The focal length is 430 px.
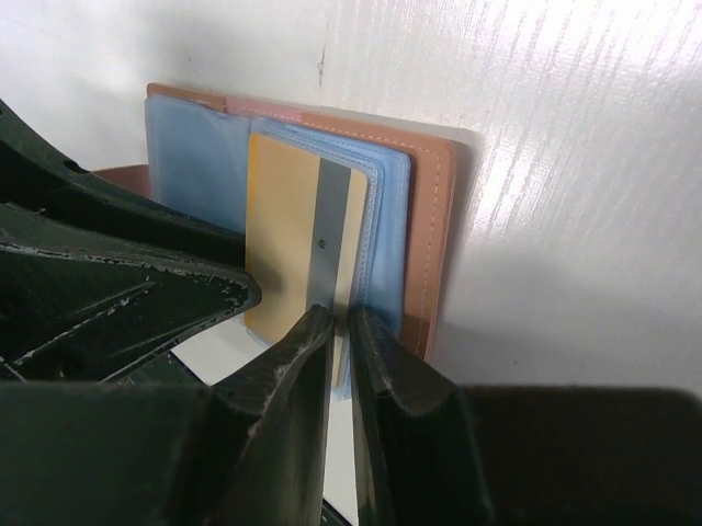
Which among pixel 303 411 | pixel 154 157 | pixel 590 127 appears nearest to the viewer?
pixel 303 411

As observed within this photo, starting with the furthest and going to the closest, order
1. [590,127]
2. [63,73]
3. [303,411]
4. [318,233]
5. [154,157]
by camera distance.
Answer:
[63,73] > [154,157] > [318,233] > [590,127] > [303,411]

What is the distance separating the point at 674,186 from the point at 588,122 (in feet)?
0.07

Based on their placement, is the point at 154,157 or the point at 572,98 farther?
the point at 154,157

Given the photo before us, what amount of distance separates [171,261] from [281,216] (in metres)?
0.04

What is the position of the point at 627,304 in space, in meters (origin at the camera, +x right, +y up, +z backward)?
(0.068, -0.010, -0.104)

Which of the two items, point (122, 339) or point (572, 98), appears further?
point (122, 339)

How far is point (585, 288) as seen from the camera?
0.358ft

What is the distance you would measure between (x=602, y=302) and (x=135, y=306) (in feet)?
0.47

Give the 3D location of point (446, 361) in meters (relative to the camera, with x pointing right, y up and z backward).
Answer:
(0.031, -0.032, -0.140)

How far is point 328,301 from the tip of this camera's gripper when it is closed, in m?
0.008

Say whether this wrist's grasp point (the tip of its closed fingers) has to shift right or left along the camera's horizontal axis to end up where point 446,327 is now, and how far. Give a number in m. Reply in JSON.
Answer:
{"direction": "right", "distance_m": 0.033}

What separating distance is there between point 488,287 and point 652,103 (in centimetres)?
5.9

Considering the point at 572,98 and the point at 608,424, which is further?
the point at 572,98

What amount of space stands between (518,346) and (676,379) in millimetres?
37

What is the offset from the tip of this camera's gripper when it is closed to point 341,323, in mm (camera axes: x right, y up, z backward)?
(-1, -3, -3)

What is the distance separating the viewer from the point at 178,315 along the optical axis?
0.15 m

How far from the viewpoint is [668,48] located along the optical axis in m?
0.09

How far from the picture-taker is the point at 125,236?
0.539 ft

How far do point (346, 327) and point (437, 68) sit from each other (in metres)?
0.09

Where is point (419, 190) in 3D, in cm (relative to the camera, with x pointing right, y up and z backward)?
(2.0, 2.1, -12.5)

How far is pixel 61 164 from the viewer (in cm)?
15.9

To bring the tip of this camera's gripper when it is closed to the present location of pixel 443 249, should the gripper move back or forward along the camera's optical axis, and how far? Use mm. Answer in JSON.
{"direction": "back", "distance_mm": 22}

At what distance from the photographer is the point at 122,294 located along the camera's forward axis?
0.468ft

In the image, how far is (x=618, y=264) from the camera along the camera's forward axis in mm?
103

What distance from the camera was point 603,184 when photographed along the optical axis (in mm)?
100

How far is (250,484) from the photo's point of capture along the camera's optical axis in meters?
0.05
